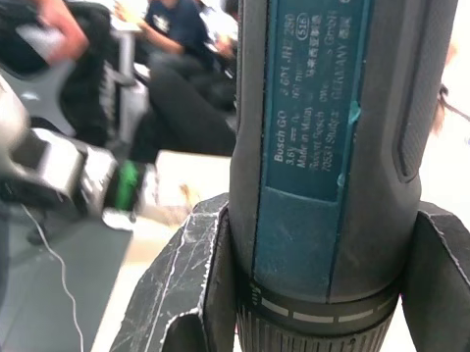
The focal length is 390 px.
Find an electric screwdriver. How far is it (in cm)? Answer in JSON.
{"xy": [347, 14], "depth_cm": 5.4}
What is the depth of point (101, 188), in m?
0.359
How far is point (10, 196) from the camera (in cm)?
32.3
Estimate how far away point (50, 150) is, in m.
0.335
